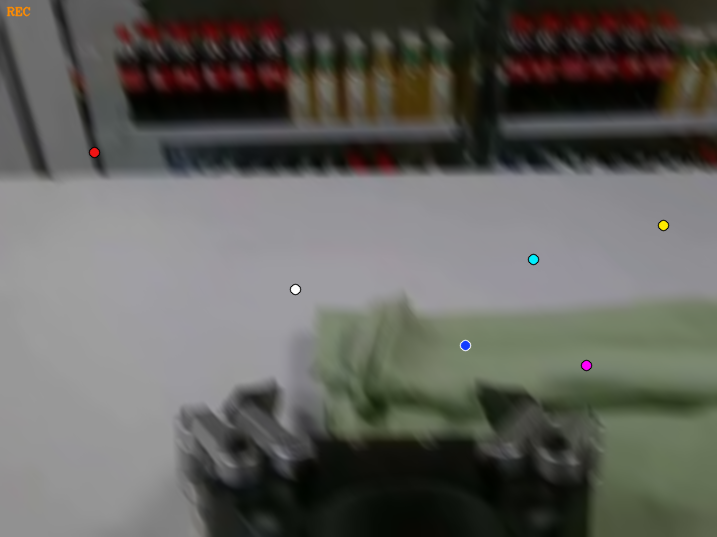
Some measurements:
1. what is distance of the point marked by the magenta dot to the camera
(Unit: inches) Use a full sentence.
The point marked by the magenta dot has a depth from the camera of 10.3 inches.
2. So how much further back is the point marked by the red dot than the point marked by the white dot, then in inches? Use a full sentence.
Along the optical axis, the point marked by the red dot is offset behind the point marked by the white dot by 33.5 inches.
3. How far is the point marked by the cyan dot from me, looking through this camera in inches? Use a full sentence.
The range from the camera to the point marked by the cyan dot is 15.5 inches.
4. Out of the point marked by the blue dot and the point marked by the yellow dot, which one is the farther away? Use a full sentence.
Of the two, the point marked by the blue dot and the point marked by the yellow dot, the farther is the point marked by the yellow dot.
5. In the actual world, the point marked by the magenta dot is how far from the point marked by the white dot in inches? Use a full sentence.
In the real scene, the point marked by the magenta dot and the point marked by the white dot are separated by 7.8 inches, point to point.
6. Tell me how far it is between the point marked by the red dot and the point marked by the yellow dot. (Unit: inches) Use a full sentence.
Between the point marked by the red dot and the point marked by the yellow dot, the distance is 48.9 inches.
